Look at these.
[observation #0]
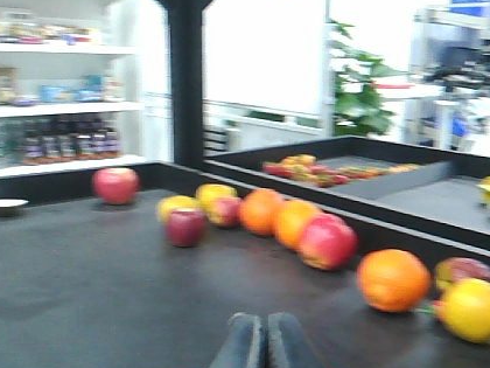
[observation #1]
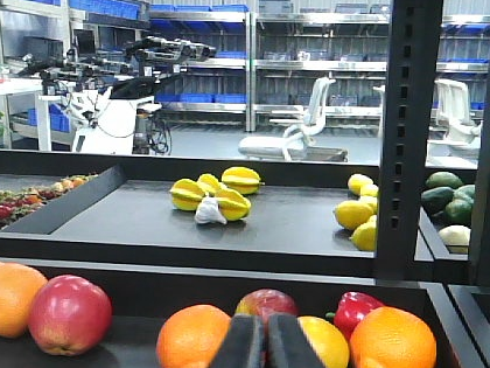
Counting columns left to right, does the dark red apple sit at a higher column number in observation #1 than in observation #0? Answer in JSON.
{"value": "no"}
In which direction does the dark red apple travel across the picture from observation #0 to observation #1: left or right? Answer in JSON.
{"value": "left"}
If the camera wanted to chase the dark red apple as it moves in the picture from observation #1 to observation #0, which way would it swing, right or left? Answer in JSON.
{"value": "right"}
